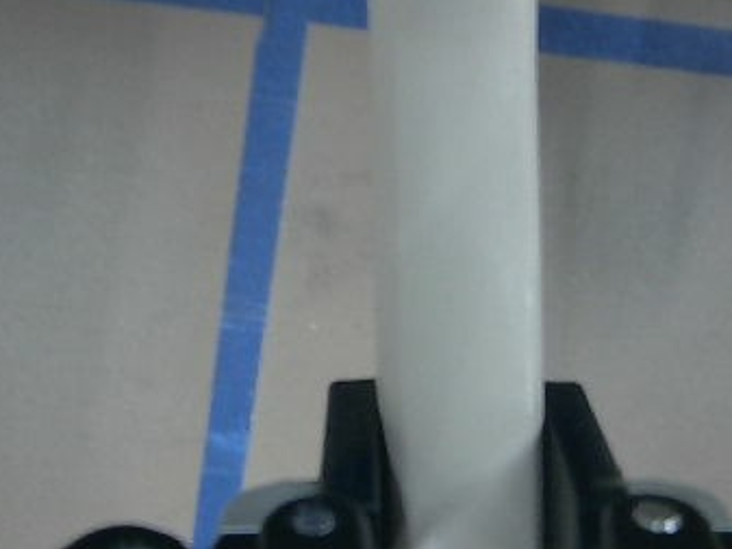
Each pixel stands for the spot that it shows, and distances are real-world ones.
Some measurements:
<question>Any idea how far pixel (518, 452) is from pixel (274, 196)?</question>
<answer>Roughly 0.095 metres.</answer>
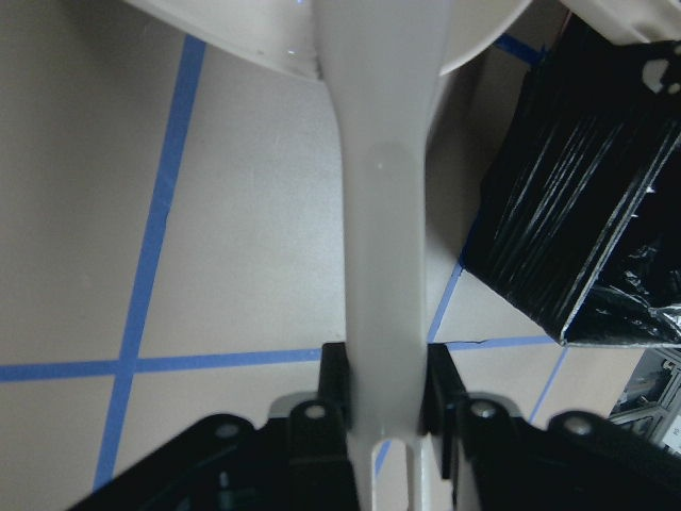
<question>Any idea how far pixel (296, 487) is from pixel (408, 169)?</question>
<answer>Roughly 0.083 metres.</answer>
